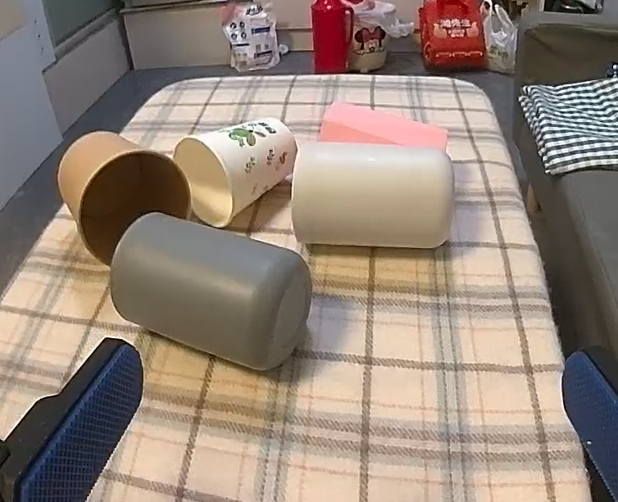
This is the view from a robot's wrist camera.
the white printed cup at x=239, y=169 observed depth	13.8 in
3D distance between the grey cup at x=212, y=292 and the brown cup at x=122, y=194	7.6 in
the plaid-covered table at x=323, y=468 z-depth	9.4 in
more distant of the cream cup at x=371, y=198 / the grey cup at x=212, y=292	The cream cup
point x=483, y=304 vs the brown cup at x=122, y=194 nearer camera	Point x=483, y=304
